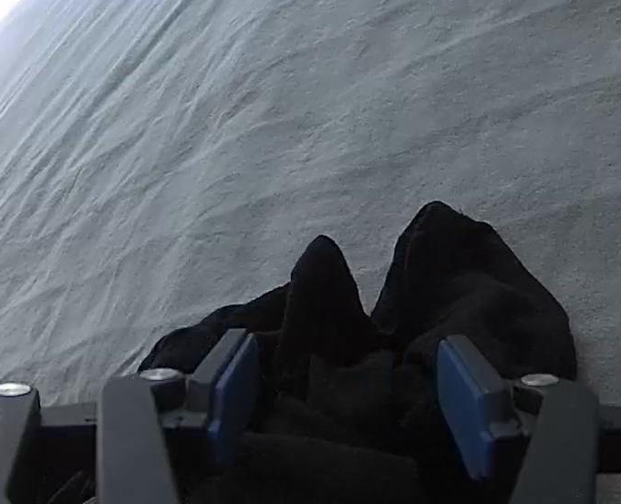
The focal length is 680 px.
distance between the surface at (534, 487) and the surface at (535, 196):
19.5 cm.
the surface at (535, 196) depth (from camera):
24.7 cm.
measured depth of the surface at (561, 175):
24.4 cm.
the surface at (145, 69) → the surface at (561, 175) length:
40.0 cm.
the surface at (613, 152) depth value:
23.4 cm.
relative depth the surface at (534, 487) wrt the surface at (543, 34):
-22.3 cm.
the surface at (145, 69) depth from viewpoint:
54.4 cm.
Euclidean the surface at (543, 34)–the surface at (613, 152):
8.6 cm.
